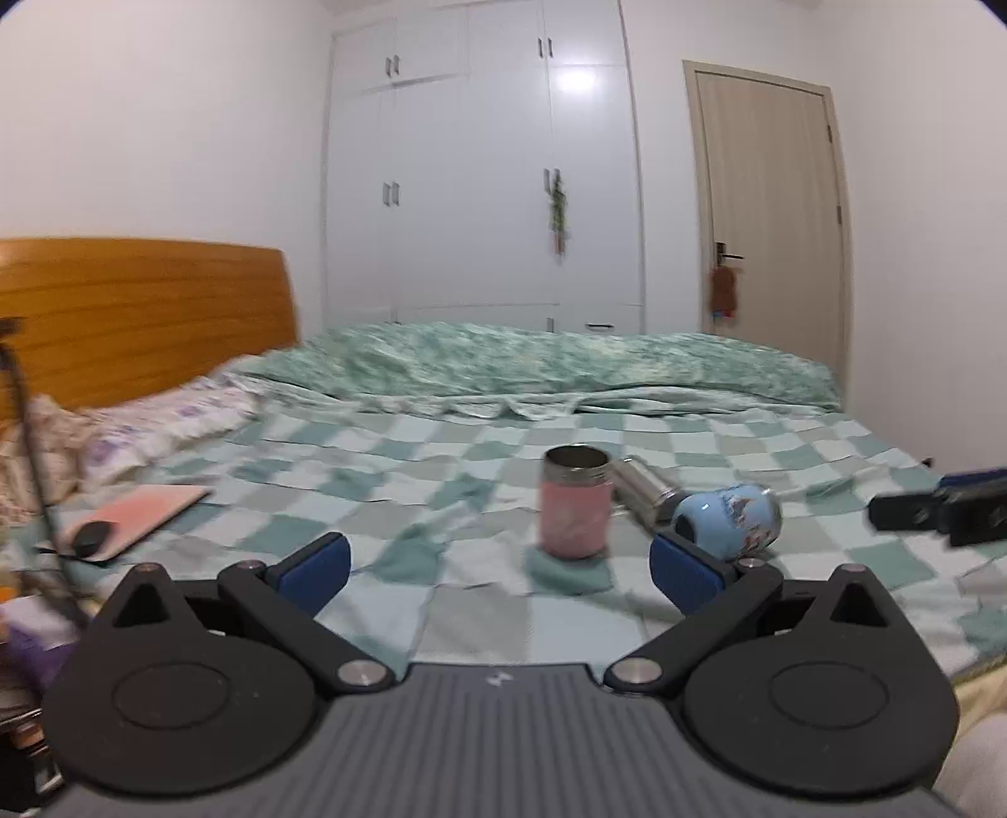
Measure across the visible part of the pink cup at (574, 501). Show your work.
Actual span ~ 7.9 cm
Edges: (539, 501), (613, 502)
Span in pixels = sqrt((613 - 539)**2 + (502 - 501)**2) = 74 px
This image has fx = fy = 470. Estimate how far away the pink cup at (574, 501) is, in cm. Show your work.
Distance from the camera = focal length * actual span / span in pixels = 470 * 7.9 / 74 = 50.2 cm
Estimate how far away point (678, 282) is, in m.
2.10
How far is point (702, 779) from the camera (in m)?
0.04
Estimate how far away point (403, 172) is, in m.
2.18
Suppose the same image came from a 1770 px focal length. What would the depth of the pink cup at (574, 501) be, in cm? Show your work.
Distance from the camera = focal length * actual span / span in pixels = 1770 * 7.9 / 74 = 189.0 cm
